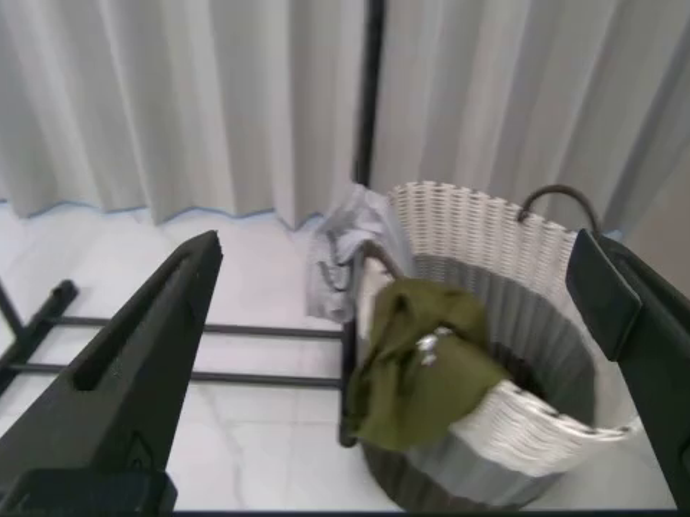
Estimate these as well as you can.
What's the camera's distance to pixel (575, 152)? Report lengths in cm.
137.4 centimeters
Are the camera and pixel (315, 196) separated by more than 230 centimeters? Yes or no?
no
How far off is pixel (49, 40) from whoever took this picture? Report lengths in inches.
47.9 inches
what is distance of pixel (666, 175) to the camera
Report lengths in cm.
136.8 centimeters
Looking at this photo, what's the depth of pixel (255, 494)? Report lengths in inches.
32.3 inches
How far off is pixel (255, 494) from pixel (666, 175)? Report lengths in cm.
142.7 centimeters
